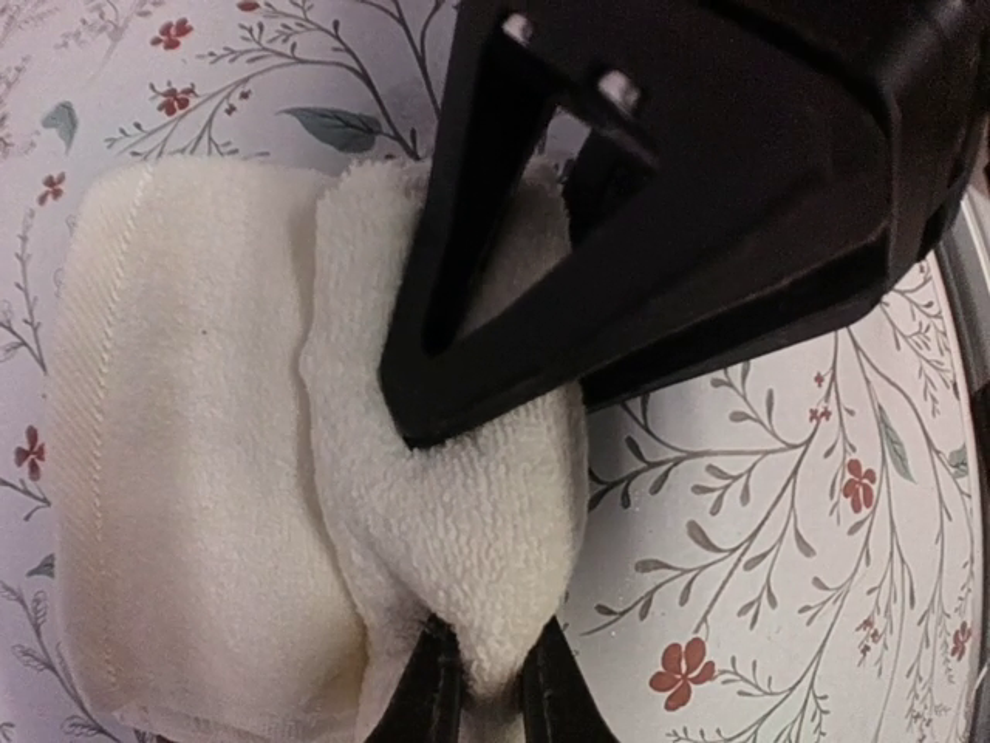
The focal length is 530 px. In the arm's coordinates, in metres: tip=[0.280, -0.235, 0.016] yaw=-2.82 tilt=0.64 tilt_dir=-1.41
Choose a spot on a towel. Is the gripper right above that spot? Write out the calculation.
Towel: pixel (461, 530)
Spot straight below the gripper: (482, 605)
Offset right in the image ≈ -0.007 m
Offset up in the image ≈ 0.023 m
Image right, in the arm's axes = (cos(yaw), sin(yaw)) = (cos(-2.82), sin(-2.82)) = (-0.949, -0.316)
Image up, in the arm's axes = (-sin(yaw), cos(yaw)) = (0.316, -0.949)
Move = offset right × image right + offset up × image up = -0.007 × (-0.949, -0.316) + 0.023 × (0.316, -0.949) = (0.014, -0.020) m
Target = tip + move = (0.280, -0.235) + (0.014, -0.020) = (0.294, -0.255) m
Distance to move = √(0.014² + (-0.020)²) = 0.024 m
Lined up (within 0.02 m)? 0.024 ≥ 0.02, so no
